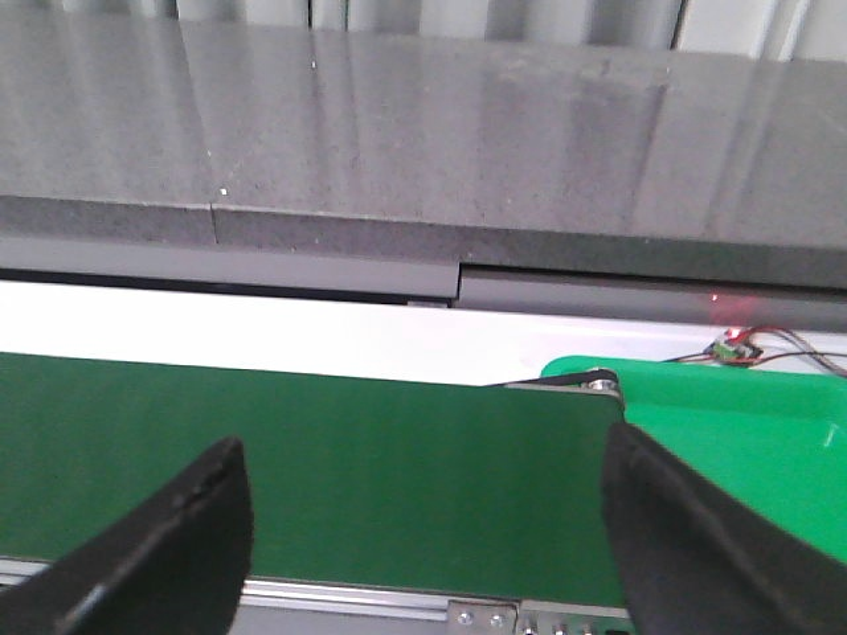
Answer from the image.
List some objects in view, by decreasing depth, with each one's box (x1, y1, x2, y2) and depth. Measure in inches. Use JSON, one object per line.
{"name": "circuit board with wires", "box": [666, 325, 847, 378], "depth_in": 22.5}
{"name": "green plastic tray", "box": [543, 357, 847, 562], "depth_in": 19.5}
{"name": "dark green panel", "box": [0, 355, 622, 606], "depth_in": 14.5}

